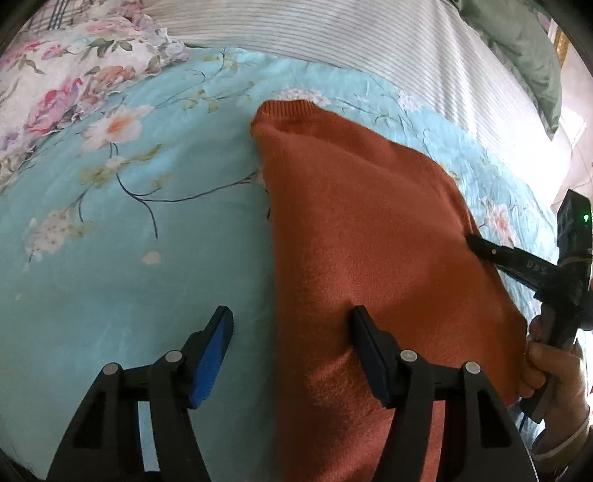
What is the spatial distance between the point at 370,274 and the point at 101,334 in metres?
0.16

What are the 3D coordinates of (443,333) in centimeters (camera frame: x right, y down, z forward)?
(9.0, 5.5, 11.3)

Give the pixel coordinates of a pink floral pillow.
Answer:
[57,79]

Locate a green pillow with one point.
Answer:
(522, 45)

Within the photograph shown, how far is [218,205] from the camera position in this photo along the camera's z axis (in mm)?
159

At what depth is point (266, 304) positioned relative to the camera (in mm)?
128

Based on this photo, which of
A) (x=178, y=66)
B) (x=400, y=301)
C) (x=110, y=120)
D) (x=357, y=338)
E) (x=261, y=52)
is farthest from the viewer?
(x=261, y=52)

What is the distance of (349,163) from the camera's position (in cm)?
16.7

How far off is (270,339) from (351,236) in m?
0.07

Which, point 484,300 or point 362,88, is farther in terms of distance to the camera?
point 362,88

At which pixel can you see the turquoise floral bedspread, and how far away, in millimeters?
[144, 261], 123 millimeters

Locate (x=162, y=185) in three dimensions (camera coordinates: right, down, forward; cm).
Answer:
(-10.3, -4.4, 15.6)

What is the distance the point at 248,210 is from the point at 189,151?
0.09 m

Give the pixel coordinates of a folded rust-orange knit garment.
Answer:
[363,238]

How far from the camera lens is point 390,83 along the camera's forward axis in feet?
1.15

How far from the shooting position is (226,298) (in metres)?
0.12

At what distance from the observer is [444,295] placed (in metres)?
0.13

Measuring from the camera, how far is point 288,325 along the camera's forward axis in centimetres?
10.0

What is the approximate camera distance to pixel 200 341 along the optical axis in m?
0.08

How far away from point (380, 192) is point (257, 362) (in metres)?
0.14

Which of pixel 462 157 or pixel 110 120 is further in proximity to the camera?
pixel 462 157

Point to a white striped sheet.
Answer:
(371, 37)
